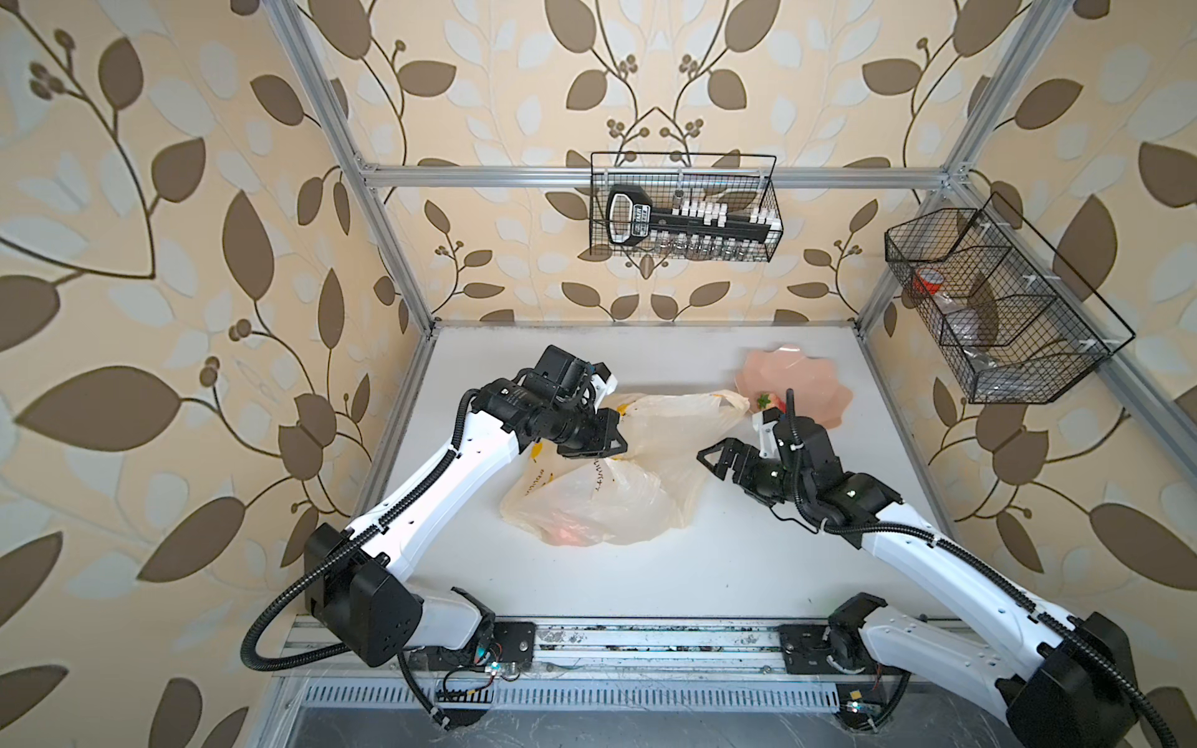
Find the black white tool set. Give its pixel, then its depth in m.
(671, 227), 0.854 m
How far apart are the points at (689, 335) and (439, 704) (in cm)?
92.8
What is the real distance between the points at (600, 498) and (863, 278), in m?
0.870
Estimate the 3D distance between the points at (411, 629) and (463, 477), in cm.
15.6
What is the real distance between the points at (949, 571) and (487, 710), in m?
0.667
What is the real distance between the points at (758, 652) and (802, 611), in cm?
10.7
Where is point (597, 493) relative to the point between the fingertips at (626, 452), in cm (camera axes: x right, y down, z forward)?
-4.7, 6.6, 0.1
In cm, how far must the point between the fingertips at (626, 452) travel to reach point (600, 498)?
8.8
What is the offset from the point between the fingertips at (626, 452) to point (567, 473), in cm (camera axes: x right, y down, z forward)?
-9.8, 4.0, 2.8
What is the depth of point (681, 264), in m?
1.122
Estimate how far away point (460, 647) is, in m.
0.629
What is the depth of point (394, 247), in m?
1.061
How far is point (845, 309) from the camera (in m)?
1.227
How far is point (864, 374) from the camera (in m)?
1.125
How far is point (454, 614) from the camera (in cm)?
58.8
